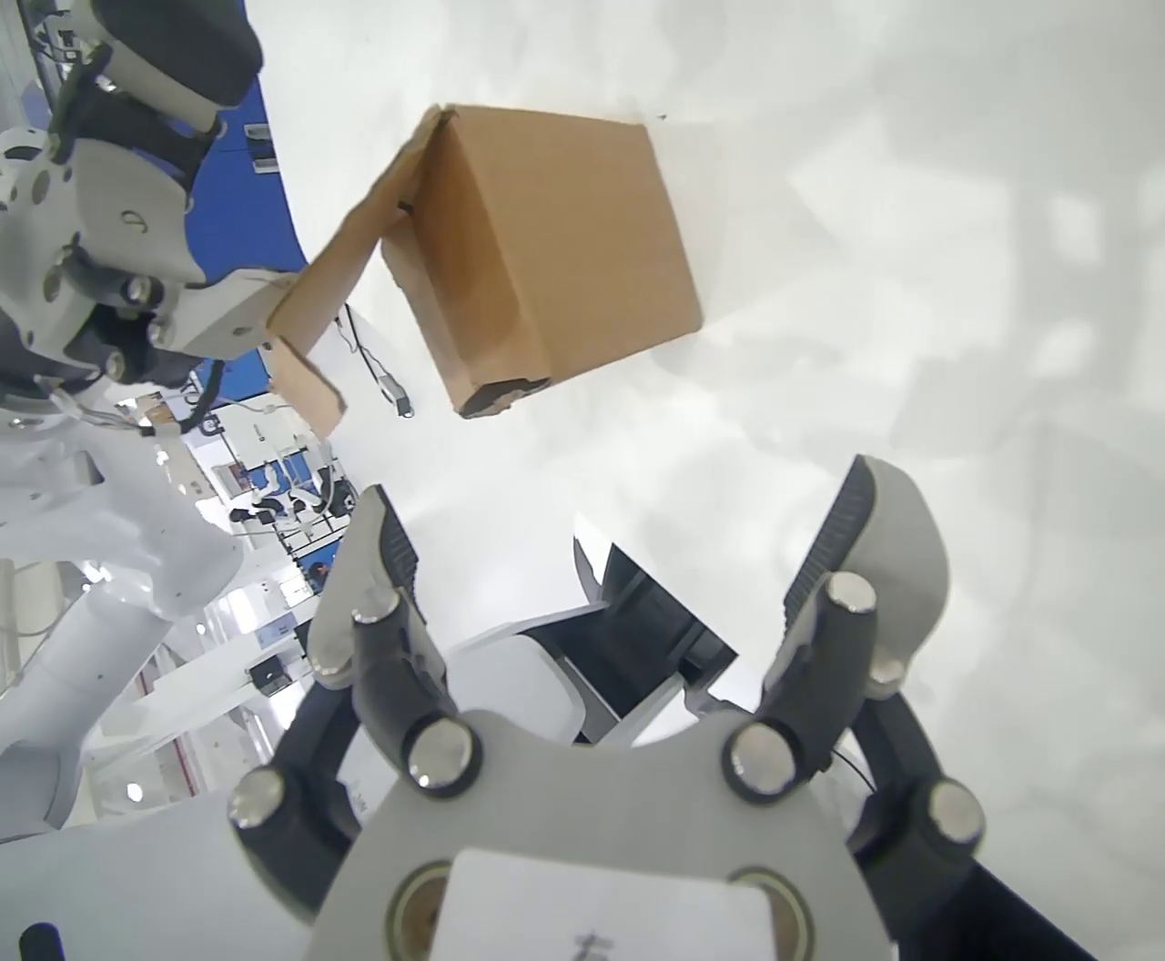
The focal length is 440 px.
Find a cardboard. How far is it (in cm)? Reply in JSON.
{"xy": [531, 248], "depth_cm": 12.8}
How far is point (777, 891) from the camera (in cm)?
4.5
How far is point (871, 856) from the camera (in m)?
0.058
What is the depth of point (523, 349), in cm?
13.2
